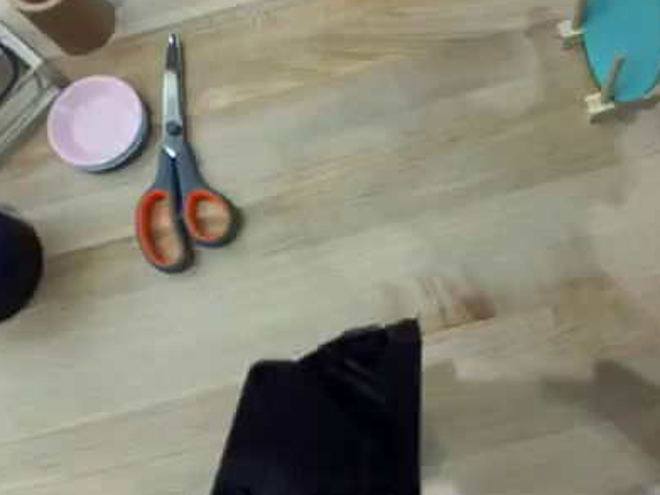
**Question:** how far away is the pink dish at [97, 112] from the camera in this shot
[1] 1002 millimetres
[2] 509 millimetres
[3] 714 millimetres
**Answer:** 2

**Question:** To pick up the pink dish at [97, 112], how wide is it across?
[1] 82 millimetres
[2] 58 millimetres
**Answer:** 1

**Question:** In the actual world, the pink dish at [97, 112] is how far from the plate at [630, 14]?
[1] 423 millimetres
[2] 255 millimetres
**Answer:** 1

